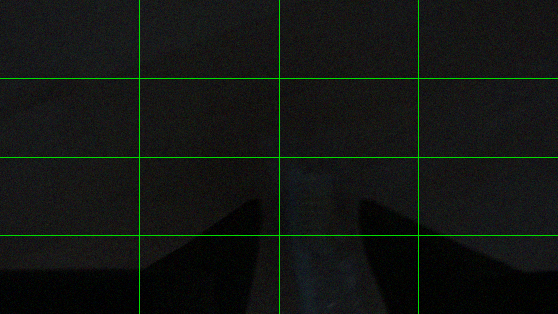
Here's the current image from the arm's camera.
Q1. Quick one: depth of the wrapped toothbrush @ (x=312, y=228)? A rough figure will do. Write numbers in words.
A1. Eleven centimetres.

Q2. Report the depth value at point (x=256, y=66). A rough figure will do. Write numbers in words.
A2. Ten centimetres.

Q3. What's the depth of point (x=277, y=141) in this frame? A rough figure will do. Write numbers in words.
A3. Ten centimetres.

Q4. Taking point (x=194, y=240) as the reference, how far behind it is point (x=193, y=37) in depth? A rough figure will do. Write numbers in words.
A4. Two centimetres.

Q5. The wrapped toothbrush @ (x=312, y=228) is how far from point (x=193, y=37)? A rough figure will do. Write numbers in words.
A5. Eight centimetres.

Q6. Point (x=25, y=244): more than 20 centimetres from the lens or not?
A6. No.

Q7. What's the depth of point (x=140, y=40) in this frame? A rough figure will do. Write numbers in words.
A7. Nine centimetres.

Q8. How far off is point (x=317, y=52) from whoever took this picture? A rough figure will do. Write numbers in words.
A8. Ten centimetres.

